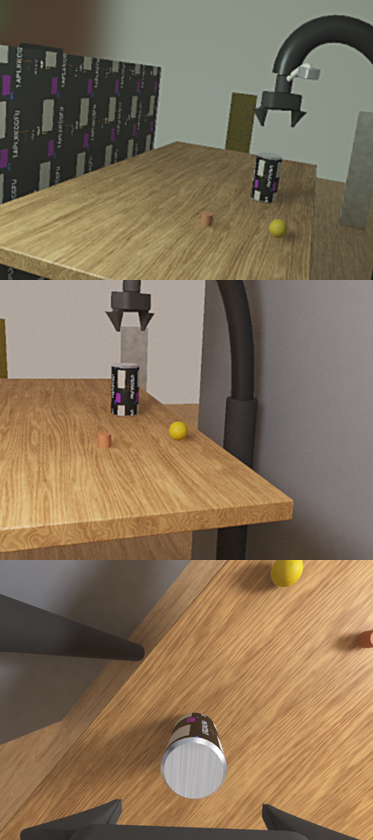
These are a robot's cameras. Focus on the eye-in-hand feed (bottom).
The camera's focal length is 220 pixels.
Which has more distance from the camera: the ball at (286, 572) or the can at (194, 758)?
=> The ball is the farther one.
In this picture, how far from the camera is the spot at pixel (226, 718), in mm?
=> Roughly 328 millimeters from the viewpoint.
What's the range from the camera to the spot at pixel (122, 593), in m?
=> About 0.761 meters from the camera.
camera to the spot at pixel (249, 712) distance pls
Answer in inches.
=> Roughly 12.8 inches.
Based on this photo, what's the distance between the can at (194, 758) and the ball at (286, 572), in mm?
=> ~242 millimeters
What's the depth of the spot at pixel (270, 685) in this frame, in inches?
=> Estimated at 12.5 inches.
